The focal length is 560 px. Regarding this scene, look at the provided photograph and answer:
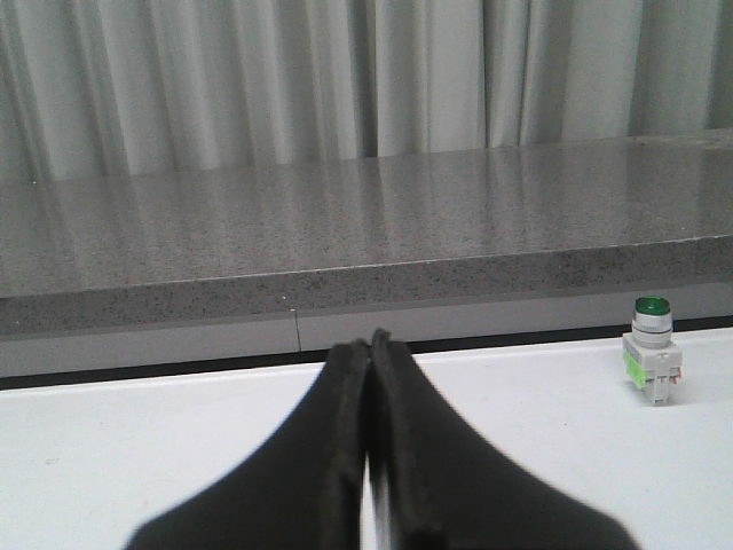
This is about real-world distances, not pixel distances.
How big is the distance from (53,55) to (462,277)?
0.935 metres

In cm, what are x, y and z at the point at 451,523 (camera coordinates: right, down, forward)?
(0.9, 2.9, 6.0)

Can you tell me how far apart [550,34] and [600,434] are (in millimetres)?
863

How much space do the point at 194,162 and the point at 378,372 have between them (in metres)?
1.099

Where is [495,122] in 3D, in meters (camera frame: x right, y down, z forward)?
(0.250, -0.249, 1.102)

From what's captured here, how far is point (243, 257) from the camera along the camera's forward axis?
1.879 ft

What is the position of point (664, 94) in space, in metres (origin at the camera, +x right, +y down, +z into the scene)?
(0.609, -0.317, 1.159)

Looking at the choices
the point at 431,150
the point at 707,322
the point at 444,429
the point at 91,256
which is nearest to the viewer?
the point at 444,429

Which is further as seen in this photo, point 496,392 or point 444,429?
point 496,392

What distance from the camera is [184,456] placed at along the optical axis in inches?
16.87

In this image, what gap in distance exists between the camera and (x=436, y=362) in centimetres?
53.2

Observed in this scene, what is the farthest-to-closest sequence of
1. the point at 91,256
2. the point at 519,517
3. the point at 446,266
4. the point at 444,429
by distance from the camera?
the point at 91,256
the point at 446,266
the point at 444,429
the point at 519,517

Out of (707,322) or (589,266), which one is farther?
(707,322)

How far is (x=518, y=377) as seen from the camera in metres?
0.495

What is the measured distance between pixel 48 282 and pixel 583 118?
100.4cm

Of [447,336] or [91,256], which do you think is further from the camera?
[91,256]

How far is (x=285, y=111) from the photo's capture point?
1.080 meters

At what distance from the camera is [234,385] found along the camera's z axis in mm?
520

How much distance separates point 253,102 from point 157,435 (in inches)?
30.35

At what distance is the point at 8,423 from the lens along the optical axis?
489mm

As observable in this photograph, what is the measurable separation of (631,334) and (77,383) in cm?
50.1

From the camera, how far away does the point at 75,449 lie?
0.447 m

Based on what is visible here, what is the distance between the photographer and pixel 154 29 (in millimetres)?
1060
